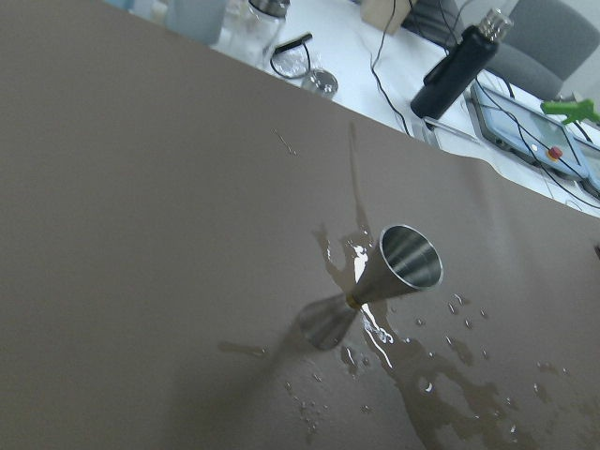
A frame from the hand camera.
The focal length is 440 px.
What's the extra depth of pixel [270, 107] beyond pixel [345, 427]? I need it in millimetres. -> roughly 192 mm
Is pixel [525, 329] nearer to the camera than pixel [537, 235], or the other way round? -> pixel [525, 329]
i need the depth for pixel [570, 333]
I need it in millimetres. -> roughly 496 mm
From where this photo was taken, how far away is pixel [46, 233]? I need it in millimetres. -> roughly 299 mm
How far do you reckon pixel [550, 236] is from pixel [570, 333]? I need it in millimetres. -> roughly 163 mm
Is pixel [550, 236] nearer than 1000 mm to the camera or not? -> yes
